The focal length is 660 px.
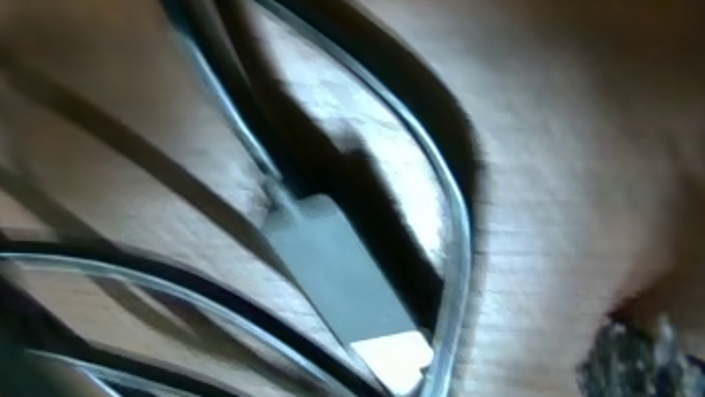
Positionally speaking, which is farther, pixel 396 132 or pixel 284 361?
pixel 284 361

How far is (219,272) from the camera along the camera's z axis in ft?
0.339

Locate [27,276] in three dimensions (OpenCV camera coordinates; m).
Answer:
(-0.058, 0.014, 0.111)

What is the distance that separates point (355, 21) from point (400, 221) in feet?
0.096

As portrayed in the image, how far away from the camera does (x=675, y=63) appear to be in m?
0.076

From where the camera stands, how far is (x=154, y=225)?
10.0cm

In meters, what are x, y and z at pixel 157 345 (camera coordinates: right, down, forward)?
(-0.035, 0.027, 0.116)

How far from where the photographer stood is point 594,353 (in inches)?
3.98

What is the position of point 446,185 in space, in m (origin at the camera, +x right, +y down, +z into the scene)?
(0.012, -0.002, 0.088)

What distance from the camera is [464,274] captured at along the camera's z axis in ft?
0.317

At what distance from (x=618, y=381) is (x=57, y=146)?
0.280ft

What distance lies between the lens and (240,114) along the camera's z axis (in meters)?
0.086

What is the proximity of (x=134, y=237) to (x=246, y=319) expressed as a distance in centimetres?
2.3

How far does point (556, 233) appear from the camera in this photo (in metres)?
0.091

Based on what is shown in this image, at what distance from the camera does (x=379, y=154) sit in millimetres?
87

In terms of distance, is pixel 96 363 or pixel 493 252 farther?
pixel 96 363

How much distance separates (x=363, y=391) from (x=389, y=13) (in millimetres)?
66

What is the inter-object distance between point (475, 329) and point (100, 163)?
6.1 centimetres

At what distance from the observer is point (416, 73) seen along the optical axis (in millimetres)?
80
